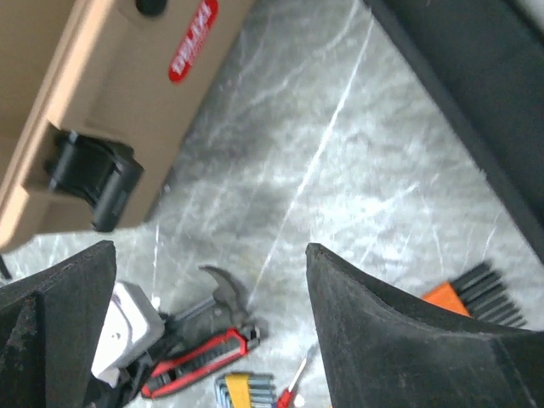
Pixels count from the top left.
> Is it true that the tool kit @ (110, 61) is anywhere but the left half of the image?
no
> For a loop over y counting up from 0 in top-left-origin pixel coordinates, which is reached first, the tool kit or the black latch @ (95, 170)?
the tool kit
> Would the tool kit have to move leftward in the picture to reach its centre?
no
